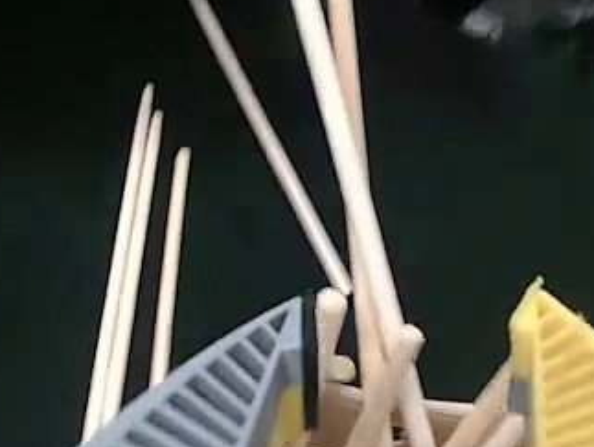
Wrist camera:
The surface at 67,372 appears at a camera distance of 39.3 centimeters.
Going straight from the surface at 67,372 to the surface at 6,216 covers 9.1 centimeters.
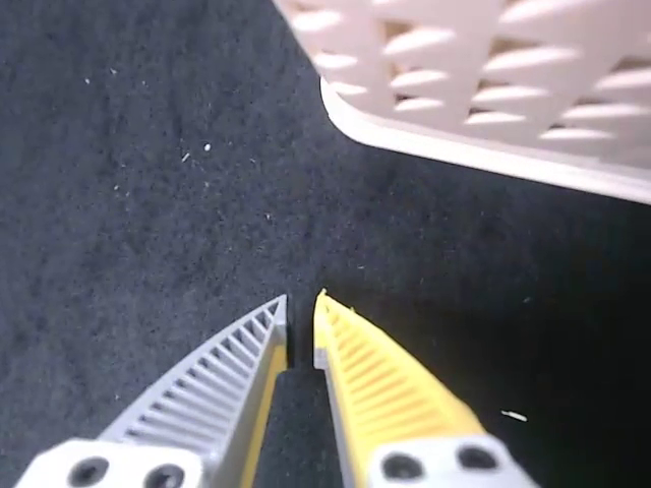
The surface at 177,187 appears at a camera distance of 18.3 centimeters.
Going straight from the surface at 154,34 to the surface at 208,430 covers 17.0 centimeters.
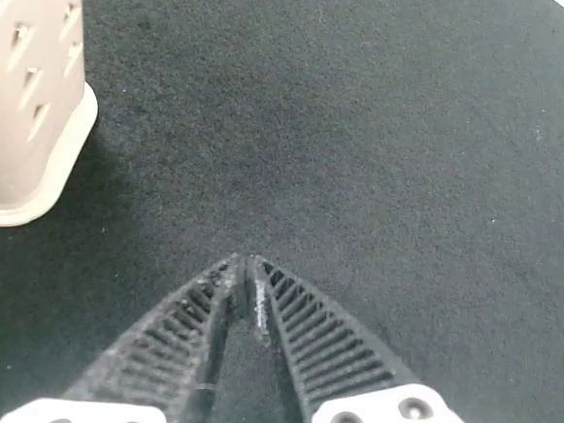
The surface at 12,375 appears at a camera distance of 17.3 centimeters.
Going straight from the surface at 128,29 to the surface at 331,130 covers 12.8 centimeters.
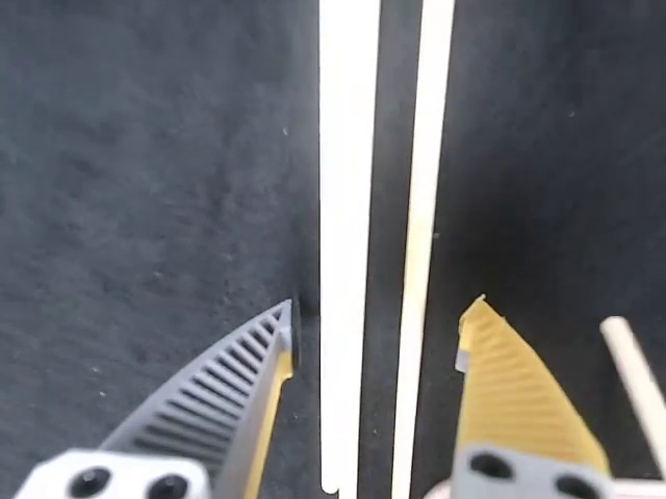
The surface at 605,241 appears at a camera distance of 14.8 centimeters.
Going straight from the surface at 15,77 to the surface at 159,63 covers 4.4 centimeters.
